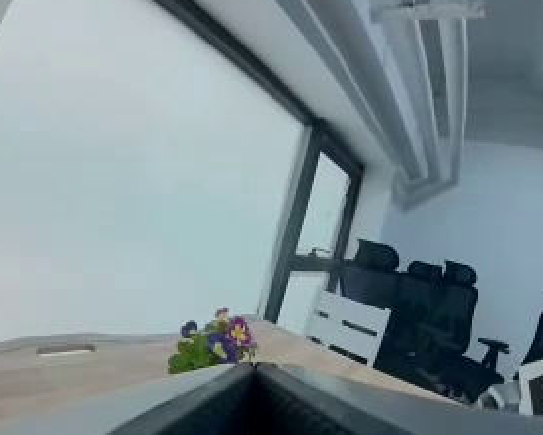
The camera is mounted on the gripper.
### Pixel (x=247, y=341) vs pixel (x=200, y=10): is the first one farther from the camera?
No

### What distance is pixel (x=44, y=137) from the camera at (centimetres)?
68 centimetres

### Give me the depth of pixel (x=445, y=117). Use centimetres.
303 centimetres

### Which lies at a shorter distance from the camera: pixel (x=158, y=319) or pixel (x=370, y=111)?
Pixel (x=158, y=319)

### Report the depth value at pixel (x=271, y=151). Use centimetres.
156 centimetres

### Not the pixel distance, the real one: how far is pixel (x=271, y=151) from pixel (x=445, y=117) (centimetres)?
256 centimetres

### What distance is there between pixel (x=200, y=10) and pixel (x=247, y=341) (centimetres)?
110 centimetres

